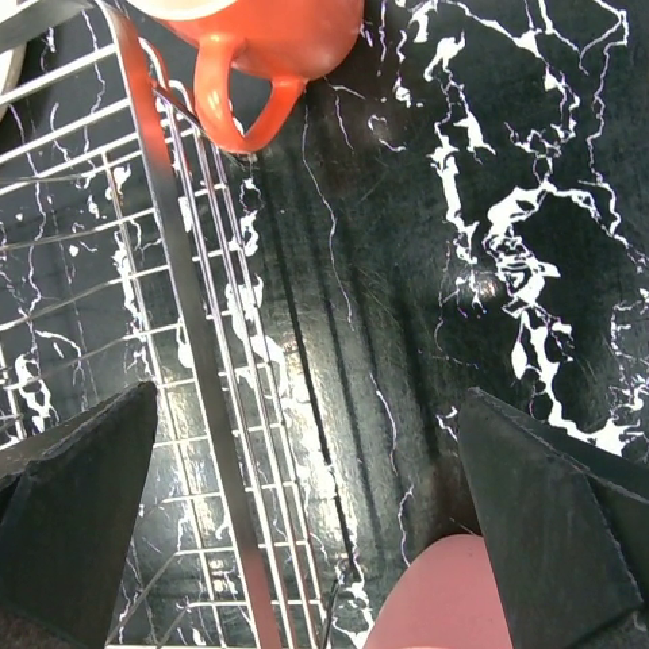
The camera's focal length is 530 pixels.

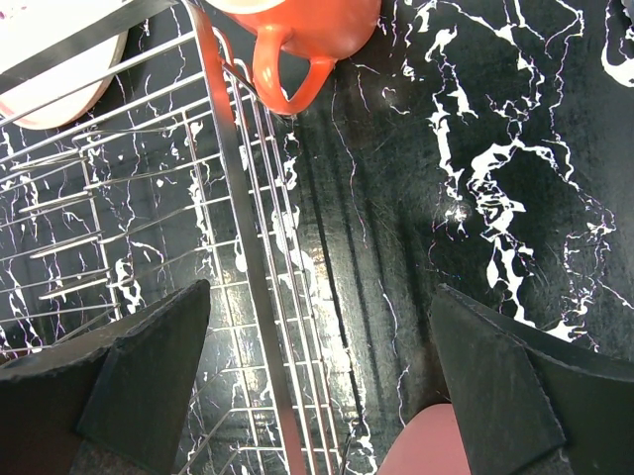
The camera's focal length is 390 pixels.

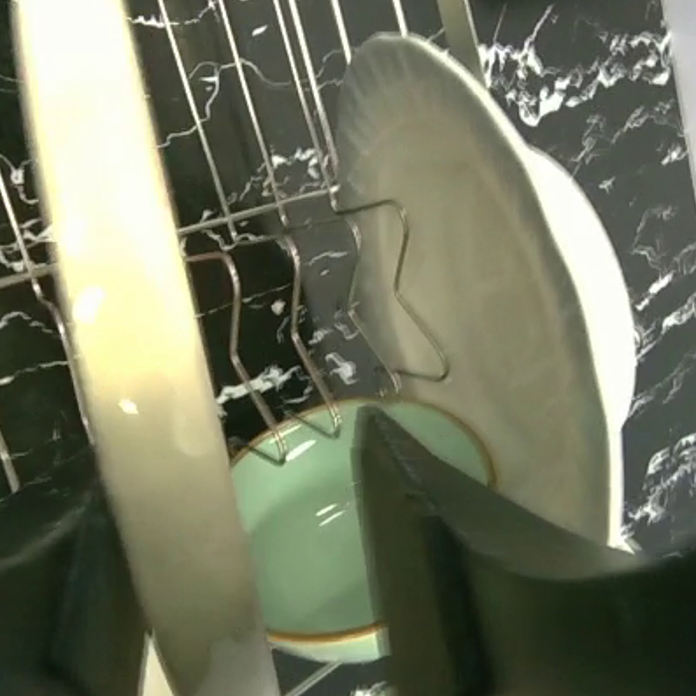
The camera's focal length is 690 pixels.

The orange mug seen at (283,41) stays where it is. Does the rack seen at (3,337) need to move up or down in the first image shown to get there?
up
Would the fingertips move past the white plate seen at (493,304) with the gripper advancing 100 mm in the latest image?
yes
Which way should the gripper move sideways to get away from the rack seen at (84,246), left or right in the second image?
right
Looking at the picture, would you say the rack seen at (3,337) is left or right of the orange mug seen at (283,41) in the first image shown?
left
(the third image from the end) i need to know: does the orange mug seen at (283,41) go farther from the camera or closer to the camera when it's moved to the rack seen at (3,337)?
farther
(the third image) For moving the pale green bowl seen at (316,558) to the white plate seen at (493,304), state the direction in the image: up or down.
up
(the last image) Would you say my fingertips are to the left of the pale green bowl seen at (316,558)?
yes
